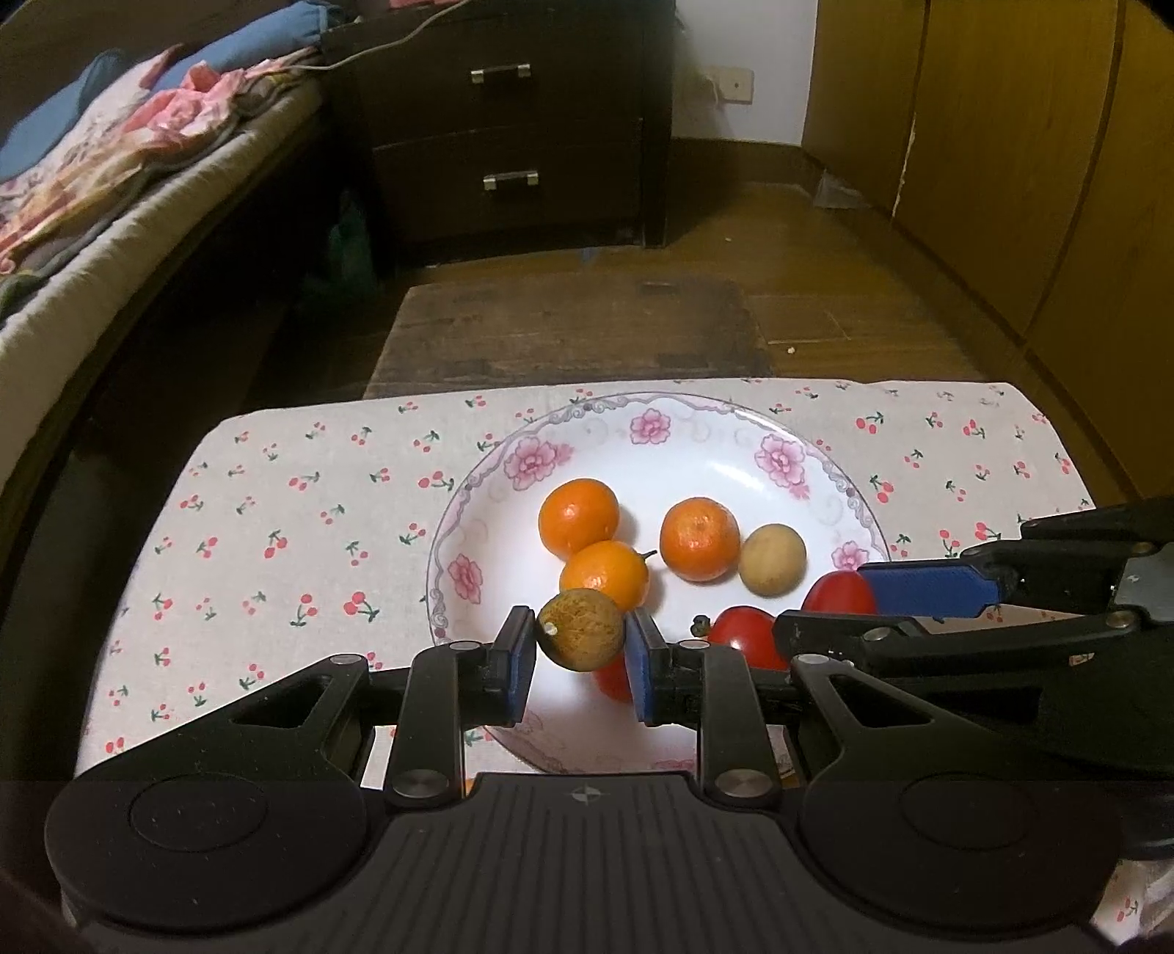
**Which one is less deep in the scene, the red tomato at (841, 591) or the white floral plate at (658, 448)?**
The red tomato

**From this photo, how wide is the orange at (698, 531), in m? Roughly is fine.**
About 0.03 m

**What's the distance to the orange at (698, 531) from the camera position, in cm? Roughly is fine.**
About 22 cm

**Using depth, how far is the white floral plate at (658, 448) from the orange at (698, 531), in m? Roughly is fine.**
About 0.06 m

